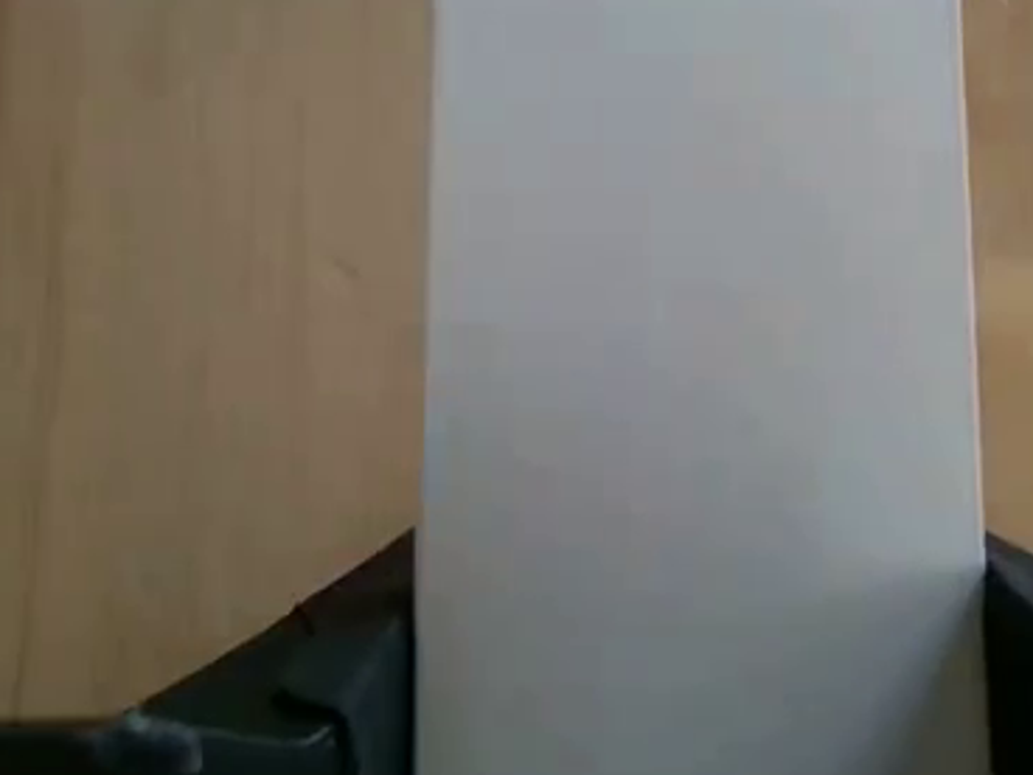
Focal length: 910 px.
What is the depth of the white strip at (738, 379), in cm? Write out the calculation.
Real size ≈ 4.6 cm
Edge pixels: (430, 379), (972, 379)
Apparent size = 972 - 430 = 542 px
Distance from the camera = focal length · real size / apparent size = 910 · 4.6 / 542 = 7.7 cm
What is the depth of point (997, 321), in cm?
12.3
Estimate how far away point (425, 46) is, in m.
0.122
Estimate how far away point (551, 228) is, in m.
0.078
